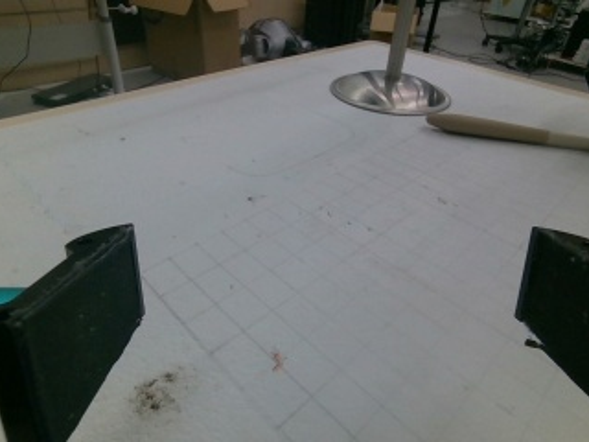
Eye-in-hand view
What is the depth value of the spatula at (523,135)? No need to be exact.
approximately 40 cm
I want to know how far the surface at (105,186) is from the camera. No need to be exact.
approximately 30 cm
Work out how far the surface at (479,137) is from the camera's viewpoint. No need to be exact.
approximately 41 cm
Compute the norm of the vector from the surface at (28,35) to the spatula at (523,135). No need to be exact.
approximately 188 cm
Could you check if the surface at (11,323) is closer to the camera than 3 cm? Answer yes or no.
no
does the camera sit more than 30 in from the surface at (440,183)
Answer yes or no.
no
